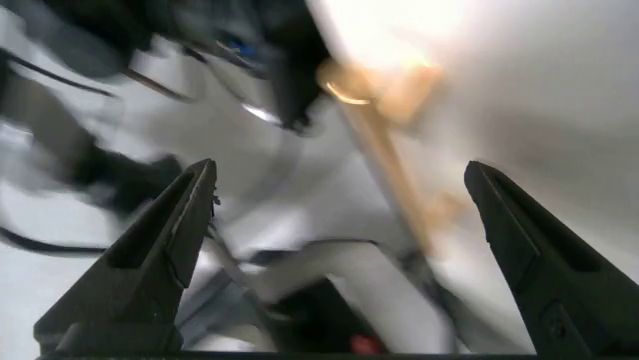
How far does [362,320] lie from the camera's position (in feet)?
1.726

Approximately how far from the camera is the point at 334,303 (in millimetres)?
559

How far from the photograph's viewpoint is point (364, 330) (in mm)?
516

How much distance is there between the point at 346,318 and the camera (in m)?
0.537

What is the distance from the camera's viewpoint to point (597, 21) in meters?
0.133

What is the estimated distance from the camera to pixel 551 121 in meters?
0.186

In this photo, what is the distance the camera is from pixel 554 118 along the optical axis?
0.183 m

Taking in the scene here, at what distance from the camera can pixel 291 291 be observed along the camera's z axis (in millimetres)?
600
